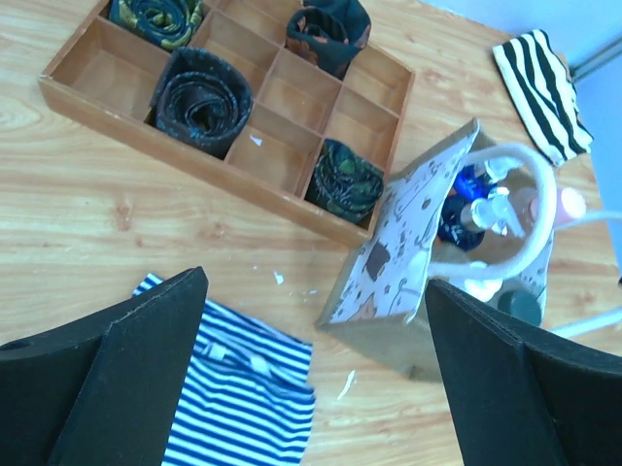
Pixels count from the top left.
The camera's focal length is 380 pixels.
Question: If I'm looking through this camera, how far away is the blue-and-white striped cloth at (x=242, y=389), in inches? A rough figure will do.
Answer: Looks like 14 inches.

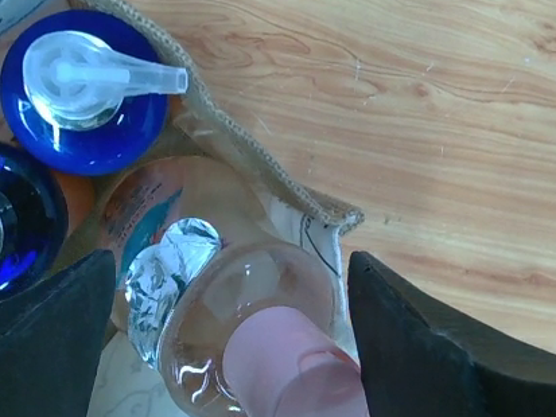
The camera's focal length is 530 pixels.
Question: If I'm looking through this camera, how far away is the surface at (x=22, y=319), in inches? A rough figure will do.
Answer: Looks like 4 inches.

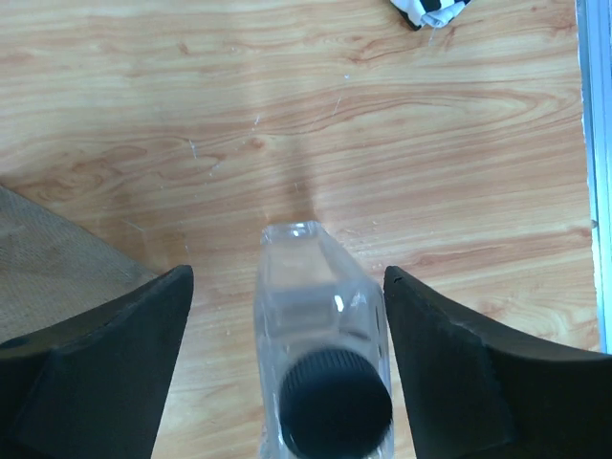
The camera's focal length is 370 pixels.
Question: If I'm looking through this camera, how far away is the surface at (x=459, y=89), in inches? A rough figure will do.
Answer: Looks like 11 inches.

